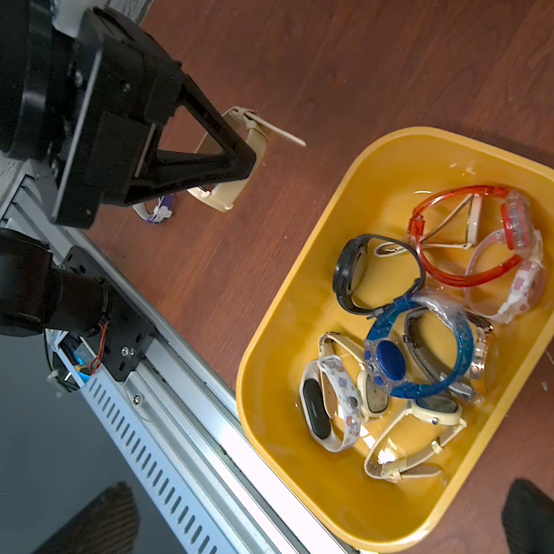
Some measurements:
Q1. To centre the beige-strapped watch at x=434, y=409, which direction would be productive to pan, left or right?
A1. right

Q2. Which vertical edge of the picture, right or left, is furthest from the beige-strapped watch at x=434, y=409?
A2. left

